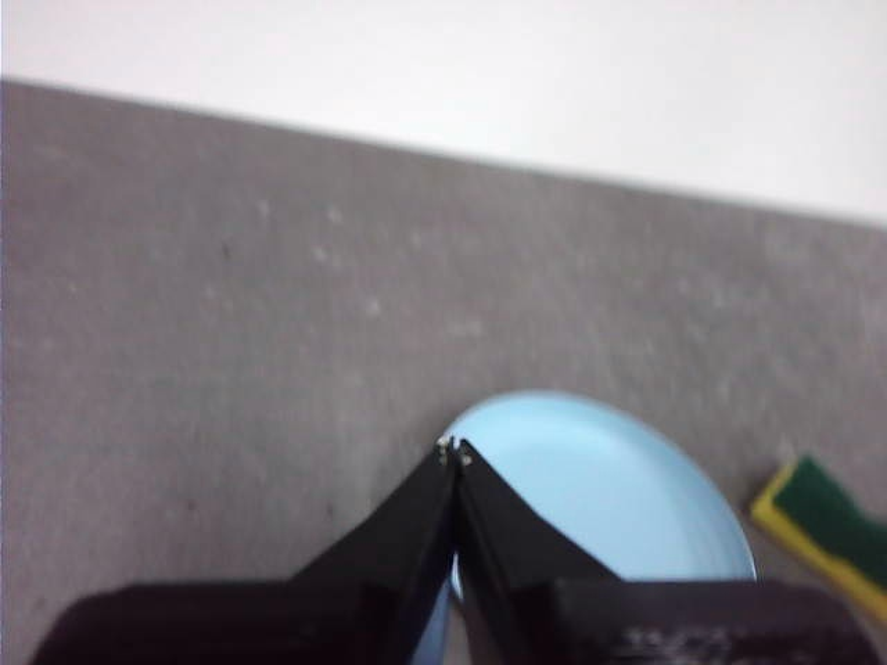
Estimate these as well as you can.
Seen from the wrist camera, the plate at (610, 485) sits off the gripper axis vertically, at 17.0 centimetres down.
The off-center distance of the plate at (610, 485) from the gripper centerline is 10.4 centimetres right.
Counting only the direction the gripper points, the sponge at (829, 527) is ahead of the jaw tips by 25.8 centimetres.
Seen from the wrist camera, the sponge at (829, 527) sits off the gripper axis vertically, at 21.4 centimetres down.
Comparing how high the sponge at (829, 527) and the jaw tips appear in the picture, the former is lower.
